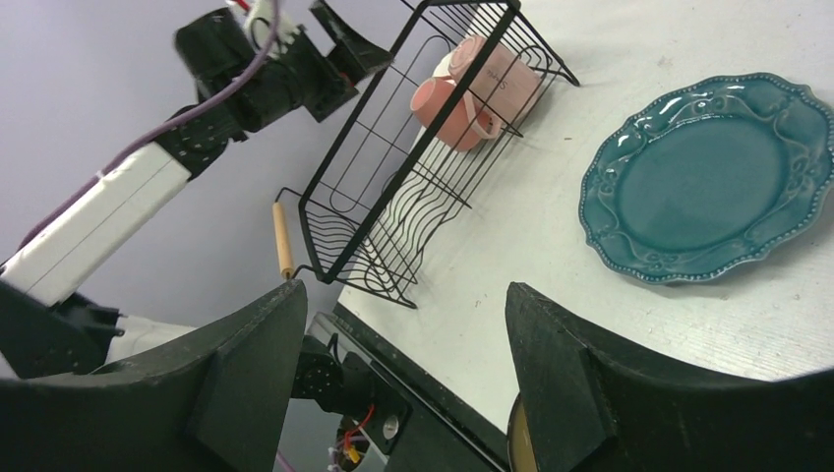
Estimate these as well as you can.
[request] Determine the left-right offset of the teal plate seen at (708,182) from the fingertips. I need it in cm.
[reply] 26.2 cm to the right
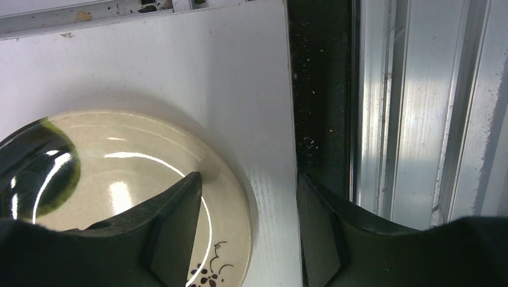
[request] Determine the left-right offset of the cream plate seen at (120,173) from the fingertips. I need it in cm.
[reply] 7.3 cm to the left
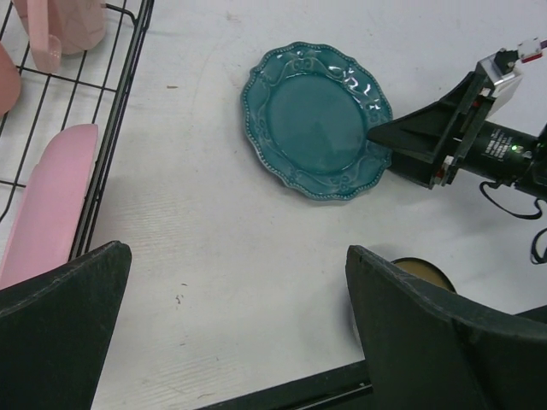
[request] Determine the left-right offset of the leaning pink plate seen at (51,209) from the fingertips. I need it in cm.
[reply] 9.7 cm to the left
